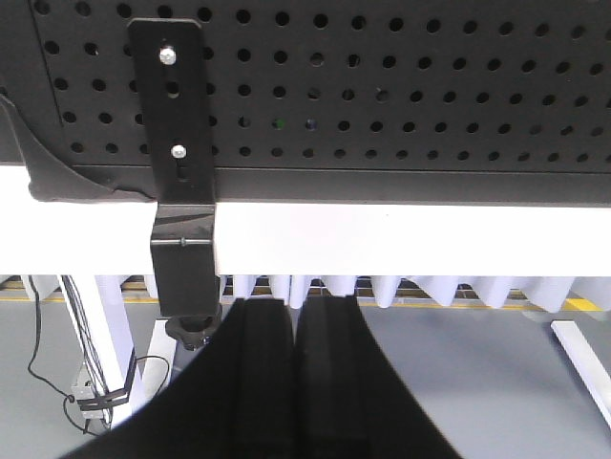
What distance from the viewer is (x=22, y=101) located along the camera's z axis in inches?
8.66

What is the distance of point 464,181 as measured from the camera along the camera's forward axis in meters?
0.26

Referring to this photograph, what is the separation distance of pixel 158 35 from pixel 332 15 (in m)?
0.08

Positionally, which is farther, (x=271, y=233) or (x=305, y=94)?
(x=271, y=233)

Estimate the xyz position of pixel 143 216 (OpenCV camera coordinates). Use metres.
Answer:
(-0.081, 0.004, 0.250)

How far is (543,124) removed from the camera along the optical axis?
24.1 centimetres

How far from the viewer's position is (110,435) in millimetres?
65

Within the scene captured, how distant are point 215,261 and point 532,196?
0.595 feet

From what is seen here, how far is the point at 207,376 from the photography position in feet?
0.26

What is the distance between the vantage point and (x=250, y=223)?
0.827 feet

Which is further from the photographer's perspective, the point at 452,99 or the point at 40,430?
the point at 40,430

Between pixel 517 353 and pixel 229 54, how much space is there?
1.27 metres

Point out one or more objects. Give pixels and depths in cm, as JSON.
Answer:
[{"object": "white worktop", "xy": [401, 240], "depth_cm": 25.5}, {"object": "black bracket", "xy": [182, 191], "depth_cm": 24.8}]

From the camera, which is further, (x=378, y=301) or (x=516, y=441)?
(x=378, y=301)

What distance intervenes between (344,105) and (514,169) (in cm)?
10.3

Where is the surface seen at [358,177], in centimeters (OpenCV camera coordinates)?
(3.4, -1.7, 25.6)

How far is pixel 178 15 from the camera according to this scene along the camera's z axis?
0.20 m

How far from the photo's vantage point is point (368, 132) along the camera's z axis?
0.784 ft
